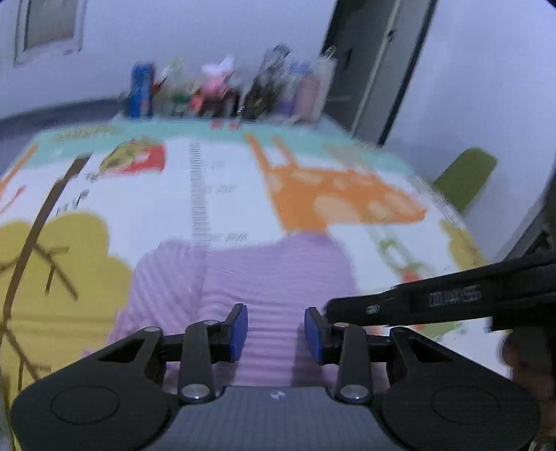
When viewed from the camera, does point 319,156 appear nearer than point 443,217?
No

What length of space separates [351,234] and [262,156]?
11.58 inches

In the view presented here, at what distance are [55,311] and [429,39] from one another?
2.269 meters

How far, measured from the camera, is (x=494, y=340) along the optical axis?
285 millimetres

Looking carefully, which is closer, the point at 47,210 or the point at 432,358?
the point at 432,358

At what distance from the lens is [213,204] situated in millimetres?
412

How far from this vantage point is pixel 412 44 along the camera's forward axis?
4.663ft

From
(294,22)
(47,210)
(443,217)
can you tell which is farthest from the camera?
(294,22)

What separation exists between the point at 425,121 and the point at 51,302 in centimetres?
214.5

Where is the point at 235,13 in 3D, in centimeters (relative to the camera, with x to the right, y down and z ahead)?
(-21.0, -109.2, 105.7)

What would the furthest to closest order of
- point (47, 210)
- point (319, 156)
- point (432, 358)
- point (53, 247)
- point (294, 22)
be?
point (294, 22) → point (319, 156) → point (47, 210) → point (53, 247) → point (432, 358)

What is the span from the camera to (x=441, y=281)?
10.4cm

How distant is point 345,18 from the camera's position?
210.9 centimetres

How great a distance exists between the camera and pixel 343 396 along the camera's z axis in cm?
5.3

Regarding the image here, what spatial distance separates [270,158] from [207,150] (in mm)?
144

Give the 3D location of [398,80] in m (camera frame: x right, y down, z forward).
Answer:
(0.870, -1.072, 1.629)

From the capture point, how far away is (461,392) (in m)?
0.046

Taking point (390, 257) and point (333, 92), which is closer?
point (390, 257)

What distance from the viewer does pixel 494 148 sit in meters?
1.228

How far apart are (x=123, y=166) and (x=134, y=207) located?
0.166 meters

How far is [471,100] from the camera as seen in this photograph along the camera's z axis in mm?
1291

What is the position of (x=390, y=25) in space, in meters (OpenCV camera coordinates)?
(0.857, -1.558, 1.527)

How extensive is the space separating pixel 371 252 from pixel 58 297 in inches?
16.72
